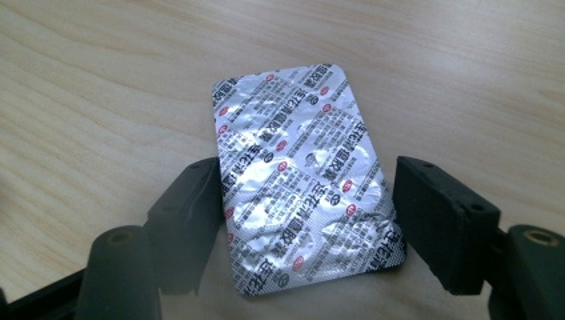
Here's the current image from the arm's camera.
Q1. Report the depth value at the silver foil blister pack seen at (303, 194). No need to be exact. Tell me briefly.
A1. About 96mm from the camera.

Q2. is the spot at pixel (289, 55) further away than 200mm from cam
Write 1 for yes and 0 for no.
A2. 0

Q3. Quick one: depth of the spot at pixel (132, 98)? No need to be exact. Tell me briefly.
A3. About 130mm from the camera.

Q4. What's the depth to the spot at pixel (437, 219)? No need to be exact. Tell me briefly.
A4. Somewhere near 70mm.

Q5. distance from camera to the spot at pixel (56, 120)? No need to be exact. Tell me briefly.
A5. Around 125mm.

Q6. Based on this photo, what's the distance between the silver foil blister pack seen at (303, 194) and the spot at pixel (409, 35)? No need to be exact. Tell me briefly.
A6. 105mm

Q7. What is the distance between the camera and the spot at pixel (293, 126)? No need to be exact. Tell me briefly.
A7. The camera is 111mm from the spot at pixel (293, 126).

Q8. Which of the two, the spot at pixel (331, 271) or the spot at pixel (409, 35), is further from the camera? Tell me briefly.
A8. Looks like the spot at pixel (409, 35).

